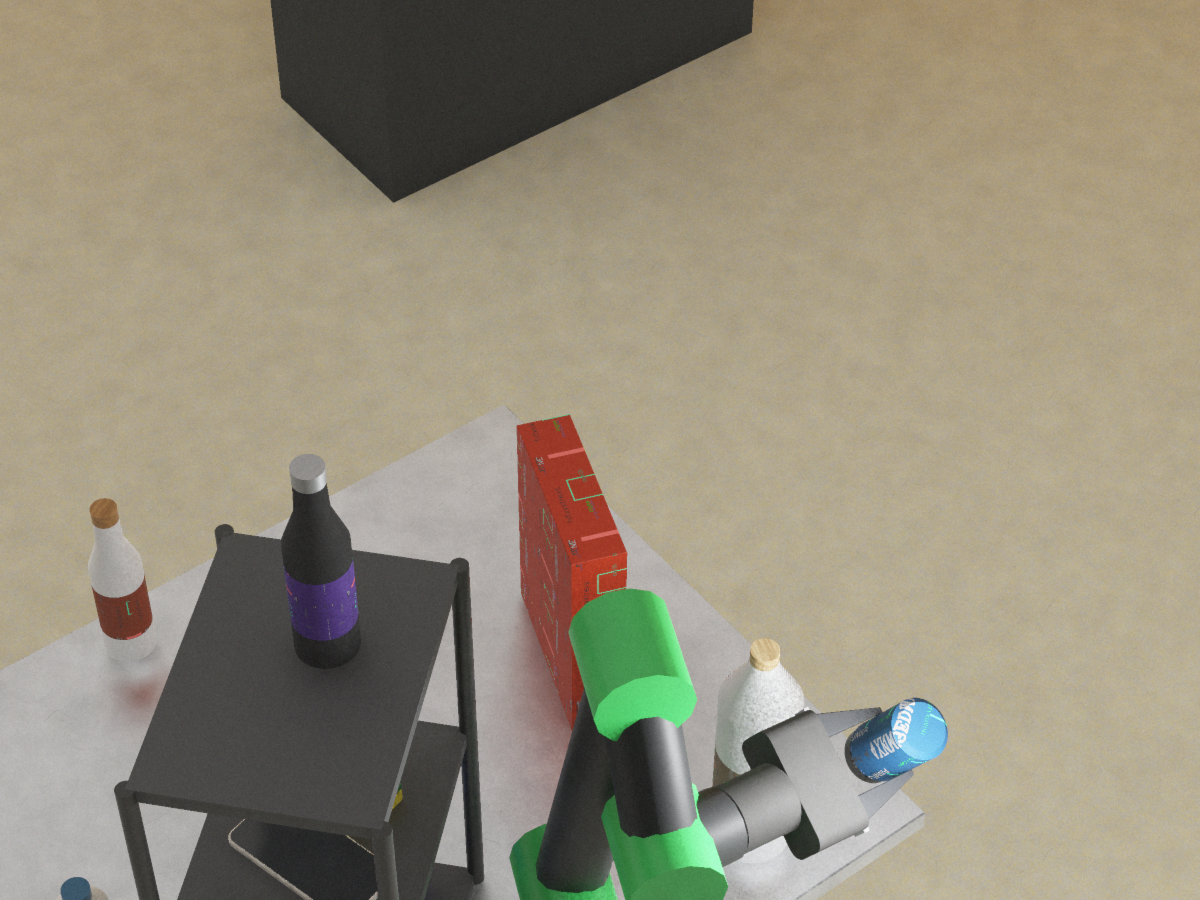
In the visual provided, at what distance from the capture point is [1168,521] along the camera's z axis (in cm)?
399.4

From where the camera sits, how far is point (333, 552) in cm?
211.1

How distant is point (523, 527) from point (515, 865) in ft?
1.525

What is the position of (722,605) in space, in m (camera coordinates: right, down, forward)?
(0.191, 0.242, 3.867)

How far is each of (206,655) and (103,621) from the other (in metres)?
0.642

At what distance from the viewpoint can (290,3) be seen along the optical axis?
14.732ft

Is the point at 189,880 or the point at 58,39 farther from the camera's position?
the point at 58,39

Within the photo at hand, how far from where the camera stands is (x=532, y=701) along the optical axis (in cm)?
283.2

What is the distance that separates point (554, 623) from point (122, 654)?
50.9cm

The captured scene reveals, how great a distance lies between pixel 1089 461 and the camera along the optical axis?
4.084 m

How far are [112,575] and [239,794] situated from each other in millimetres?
705

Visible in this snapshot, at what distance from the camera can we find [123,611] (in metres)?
2.803

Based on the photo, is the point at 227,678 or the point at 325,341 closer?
the point at 227,678

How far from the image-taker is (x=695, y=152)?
4.623 metres

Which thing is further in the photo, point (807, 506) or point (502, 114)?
point (502, 114)

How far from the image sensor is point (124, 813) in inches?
83.87

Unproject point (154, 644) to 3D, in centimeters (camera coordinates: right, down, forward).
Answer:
(-51.7, 22.6, 288.0)
